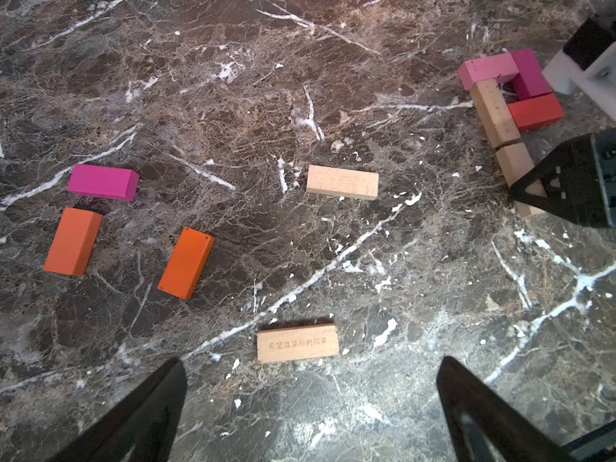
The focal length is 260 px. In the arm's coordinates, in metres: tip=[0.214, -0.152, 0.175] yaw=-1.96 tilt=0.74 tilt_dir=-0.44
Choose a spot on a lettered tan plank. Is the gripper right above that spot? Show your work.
Lettered tan plank: at (297, 342)
Spot straight below the gripper: (302, 328)
Gap right in the image ≈ -0.005 m
Gap up in the image ≈ -0.013 m
Image right, in the arm's axes = (cos(yaw), sin(yaw)) = (cos(-1.96), sin(-1.96)) = (-0.379, -0.925)
Image up, in the arm's axes = (-sin(yaw), cos(yaw)) = (0.925, -0.379)
Move = gap right × image right + gap up × image up = -0.005 × (-0.379, -0.925) + (-0.013) × (0.925, -0.379) = (-0.010, 0.010) m
Goal = tip + move = (0.214, -0.152) + (-0.010, 0.010) = (0.204, -0.142) m
Distance to move = √((-0.010)² + 0.010²) = 0.014 m
Lined up (within 0.02 m)? 0.014 < 0.02, so yes
